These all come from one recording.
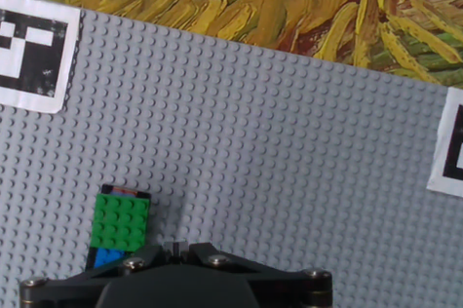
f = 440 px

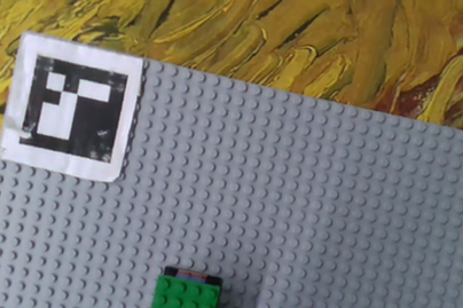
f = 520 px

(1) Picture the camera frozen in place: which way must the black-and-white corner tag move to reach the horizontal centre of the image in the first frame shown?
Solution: Right.
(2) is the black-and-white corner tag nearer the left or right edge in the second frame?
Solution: Left.
